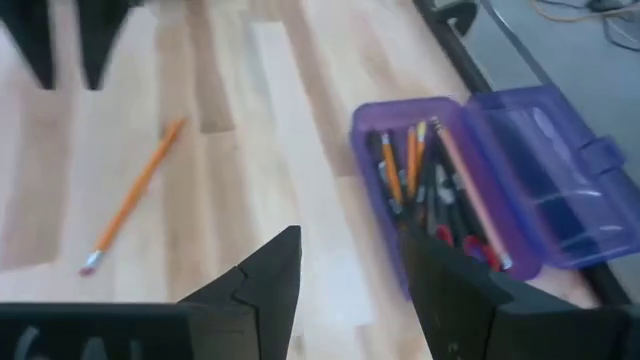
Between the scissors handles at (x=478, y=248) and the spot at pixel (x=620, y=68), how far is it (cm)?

255.1

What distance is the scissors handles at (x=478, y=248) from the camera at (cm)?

32.9

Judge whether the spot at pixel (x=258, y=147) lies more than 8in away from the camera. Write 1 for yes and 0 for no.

1

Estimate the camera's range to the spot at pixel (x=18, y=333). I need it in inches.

1.4

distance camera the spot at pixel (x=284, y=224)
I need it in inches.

12.8

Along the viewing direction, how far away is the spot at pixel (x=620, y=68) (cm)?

203.5

